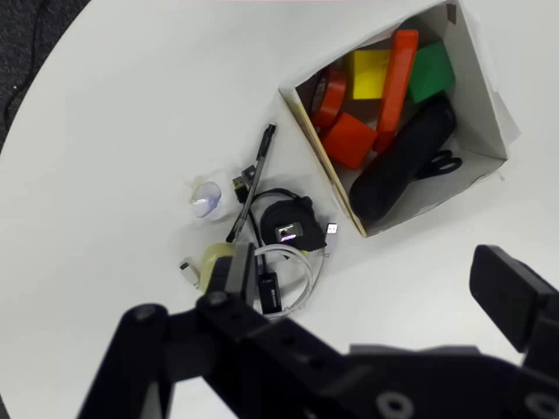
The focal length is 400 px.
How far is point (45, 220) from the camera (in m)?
0.479
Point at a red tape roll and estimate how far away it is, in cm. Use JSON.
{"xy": [331, 96], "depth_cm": 40.9}
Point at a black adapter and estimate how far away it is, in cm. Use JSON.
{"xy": [269, 294], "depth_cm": 52.2}
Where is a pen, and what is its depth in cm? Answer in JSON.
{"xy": [259, 166], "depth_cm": 48.0}
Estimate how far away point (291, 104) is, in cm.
40.5
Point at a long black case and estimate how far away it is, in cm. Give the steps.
Location: (404, 160)
Opposite edges: (388, 145), (420, 172)
Apparent span = sqrt((420 - 388)^2 + (172 - 145)^2) = 42 px
True span: about 4.5 cm
Distance = focal length * true span / apparent span = 400 * 4.5 / 42 = 42.9 cm
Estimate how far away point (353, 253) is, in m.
0.539
